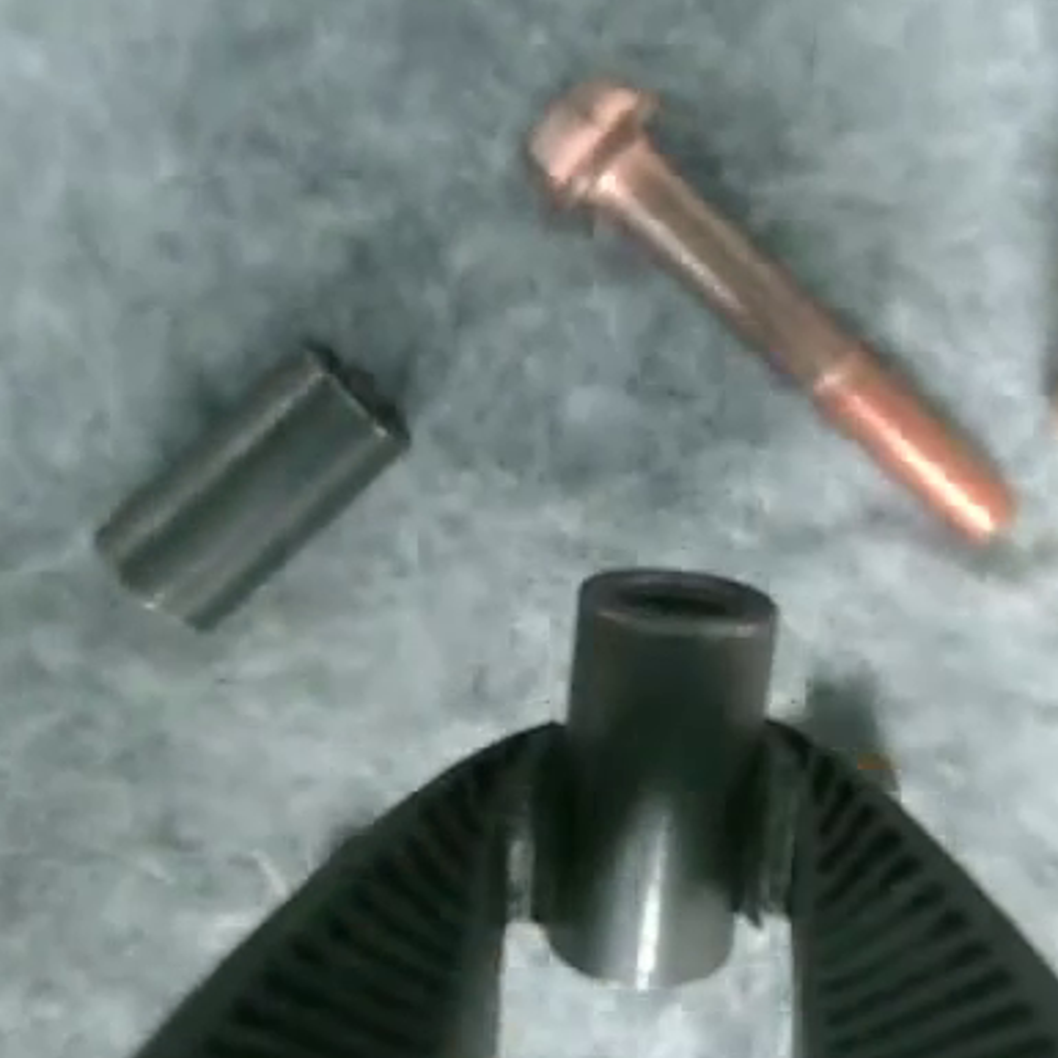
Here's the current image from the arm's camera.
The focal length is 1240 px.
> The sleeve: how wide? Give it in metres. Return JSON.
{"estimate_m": 0.021}
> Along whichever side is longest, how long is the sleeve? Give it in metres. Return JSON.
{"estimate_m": 0.038}
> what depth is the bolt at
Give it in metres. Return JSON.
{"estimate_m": 0.149}
